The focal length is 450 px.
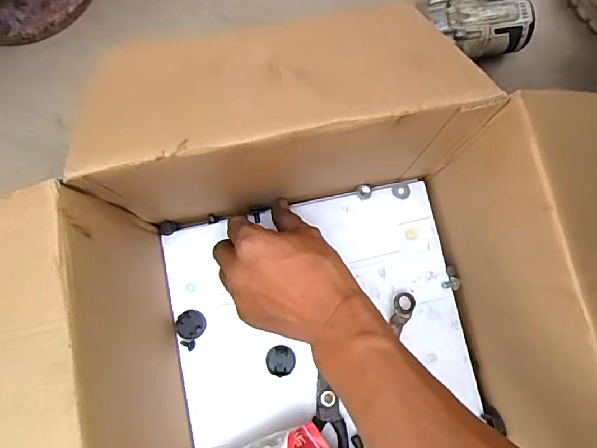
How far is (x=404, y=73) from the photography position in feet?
0.945

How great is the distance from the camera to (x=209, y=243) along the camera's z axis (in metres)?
0.428

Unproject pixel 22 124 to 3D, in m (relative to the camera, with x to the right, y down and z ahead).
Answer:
(-0.303, -0.110, 0.494)

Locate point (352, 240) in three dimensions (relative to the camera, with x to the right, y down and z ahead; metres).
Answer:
(0.052, 0.016, 0.433)

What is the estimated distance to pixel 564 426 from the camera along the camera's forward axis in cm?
28.9

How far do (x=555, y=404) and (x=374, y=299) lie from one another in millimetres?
168

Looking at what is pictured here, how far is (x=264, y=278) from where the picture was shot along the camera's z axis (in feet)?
1.091

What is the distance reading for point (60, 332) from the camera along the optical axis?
24.5cm

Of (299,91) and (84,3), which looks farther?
(84,3)

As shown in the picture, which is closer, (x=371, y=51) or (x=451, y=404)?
(x=451, y=404)

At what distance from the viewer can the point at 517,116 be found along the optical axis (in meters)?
0.274

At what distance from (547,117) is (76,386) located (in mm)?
311

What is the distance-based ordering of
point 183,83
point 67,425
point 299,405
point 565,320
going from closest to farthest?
point 67,425
point 565,320
point 183,83
point 299,405

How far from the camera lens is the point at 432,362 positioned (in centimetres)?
41.2

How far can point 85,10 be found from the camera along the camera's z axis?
20.11 inches

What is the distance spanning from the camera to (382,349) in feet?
0.930

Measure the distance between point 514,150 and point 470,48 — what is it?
0.220 meters

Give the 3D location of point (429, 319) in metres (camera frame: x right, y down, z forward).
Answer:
(0.123, 0.090, 0.419)

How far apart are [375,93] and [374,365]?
16.9 centimetres

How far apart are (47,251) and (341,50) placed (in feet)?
0.752

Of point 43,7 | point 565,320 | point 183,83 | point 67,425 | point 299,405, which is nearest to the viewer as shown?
point 67,425

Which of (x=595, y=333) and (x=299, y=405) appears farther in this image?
(x=299, y=405)

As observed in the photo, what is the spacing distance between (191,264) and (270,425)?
164 mm
